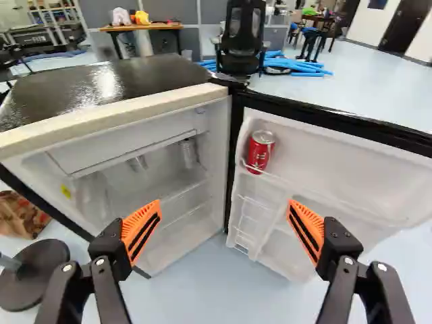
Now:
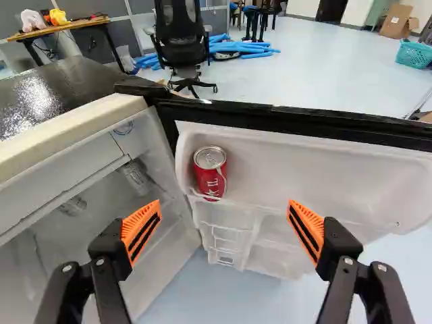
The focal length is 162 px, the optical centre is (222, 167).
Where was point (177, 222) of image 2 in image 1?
[207, 201]
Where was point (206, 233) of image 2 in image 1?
[235, 209]
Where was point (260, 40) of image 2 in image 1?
[314, 61]
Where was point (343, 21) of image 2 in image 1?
[407, 54]
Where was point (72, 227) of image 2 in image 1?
[132, 180]
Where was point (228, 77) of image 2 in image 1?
[275, 90]
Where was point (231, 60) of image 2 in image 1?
[281, 75]
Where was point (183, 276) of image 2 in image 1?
[201, 251]
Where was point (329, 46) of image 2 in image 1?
[387, 76]
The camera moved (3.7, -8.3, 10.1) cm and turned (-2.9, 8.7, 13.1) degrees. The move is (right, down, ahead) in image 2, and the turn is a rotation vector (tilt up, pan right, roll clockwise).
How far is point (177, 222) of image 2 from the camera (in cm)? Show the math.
Same point in image 1: (207, 201)
Lens distortion: small
Corrected for the turn = (207, 201) rotated by (2.9, -8.7, -13.1) degrees = (190, 199)
Shift in y = 199 - 222 = -23 px
Pixels from centre = 199 - 167 = 32 px
Depth = (focal length · move down - pixels from centre · move ahead) / shift = (162 · (-8.3) - 32 · 10.1) / (-23) = (-1344.6 - 323.2) / (-23) = -1667.8 / (-23) = 72.5 cm
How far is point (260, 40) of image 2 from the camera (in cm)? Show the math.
Same point in image 1: (314, 61)
Lens distortion: small
Corrected for the turn = (314, 61) rotated by (2.9, -8.7, -13.1) degrees = (261, 41)
Shift in x = 261 - 260 = 1 px, too small to triangulate
Depth ≈ 306.5 cm
